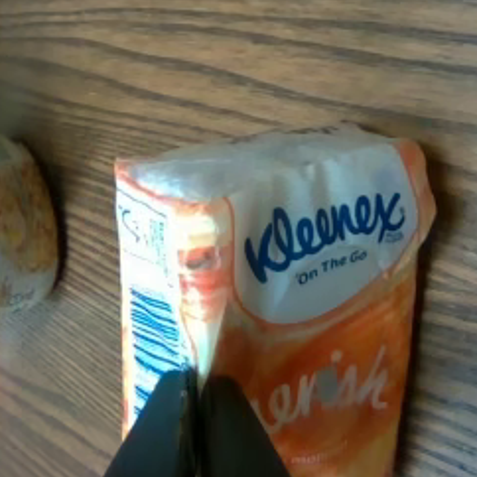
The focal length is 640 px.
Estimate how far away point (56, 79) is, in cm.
20.7
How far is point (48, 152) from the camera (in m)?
0.218
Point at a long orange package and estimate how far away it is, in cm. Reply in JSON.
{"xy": [274, 221], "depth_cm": 9.1}
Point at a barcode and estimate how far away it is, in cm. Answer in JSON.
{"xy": [156, 328], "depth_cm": 9.7}
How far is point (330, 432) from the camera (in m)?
0.108
